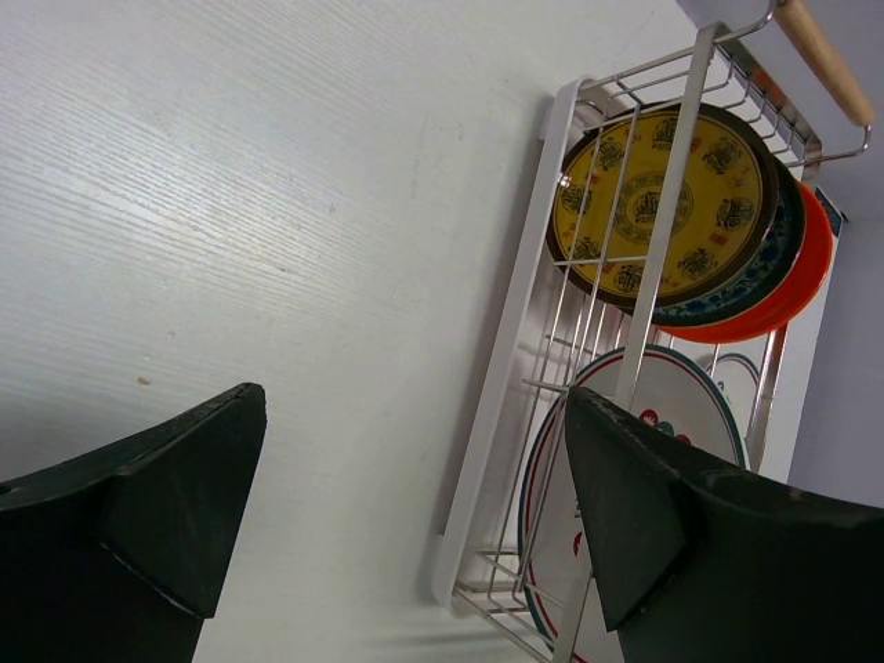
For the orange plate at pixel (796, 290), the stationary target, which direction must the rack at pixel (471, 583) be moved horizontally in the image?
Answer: Right.
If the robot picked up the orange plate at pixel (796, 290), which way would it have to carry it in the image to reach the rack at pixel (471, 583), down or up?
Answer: Down.
